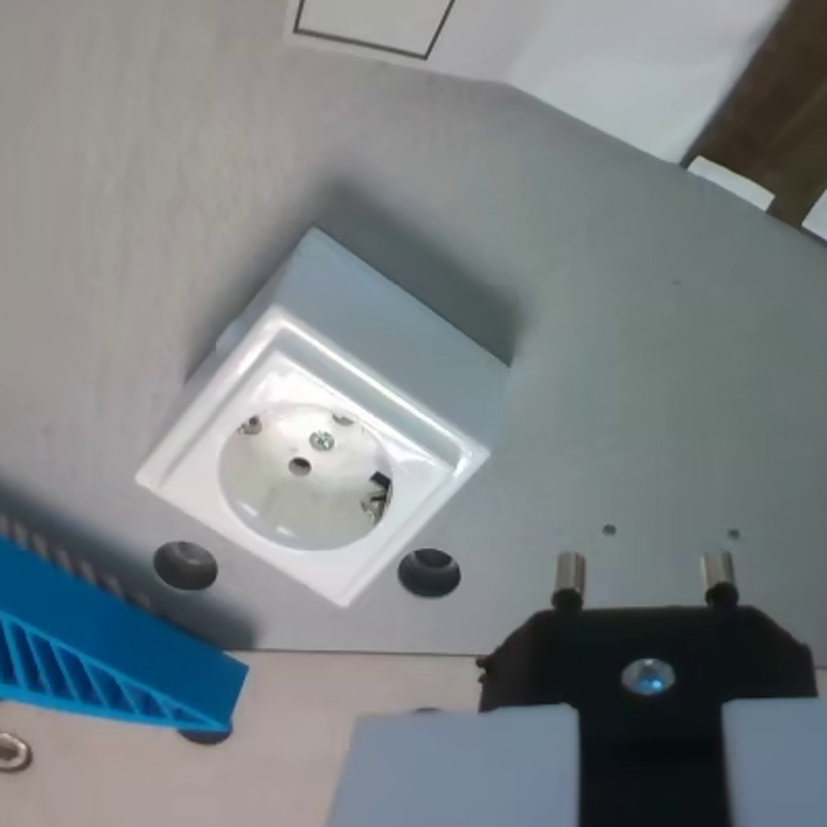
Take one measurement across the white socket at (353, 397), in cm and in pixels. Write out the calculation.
Physical span ≈ 7.3 cm
Opposite edges: (246, 547), (421, 304)
Span in the image = √((421 - 246)² + (547 - 304)²) = 299 px
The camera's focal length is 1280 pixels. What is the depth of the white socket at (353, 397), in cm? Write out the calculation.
Distance = focal length · physical span / span in the image = 1280 · 7.3 / 299 = 31.3 cm
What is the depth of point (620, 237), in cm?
32.1
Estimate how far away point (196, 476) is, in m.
0.30
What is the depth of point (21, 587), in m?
0.34
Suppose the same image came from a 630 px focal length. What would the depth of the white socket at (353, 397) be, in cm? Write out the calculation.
Distance = focal length · physical span / span in the image = 630 · 7.3 / 299 = 15.4 cm
